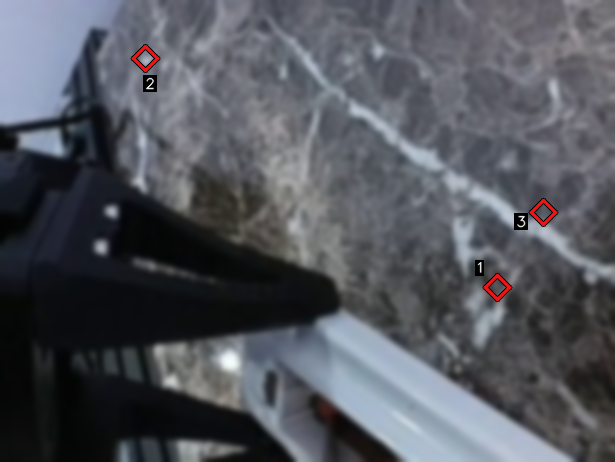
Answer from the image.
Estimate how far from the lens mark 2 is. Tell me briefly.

Mark 2 has a depth from the camera of 0.520 m.

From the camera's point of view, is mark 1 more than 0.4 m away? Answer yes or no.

no

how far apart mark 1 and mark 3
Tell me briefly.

As the crow flies, mark 1 to mark 3 is 0.027 m.

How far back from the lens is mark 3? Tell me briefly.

The camera is separated from mark 3 by 0.204 m.

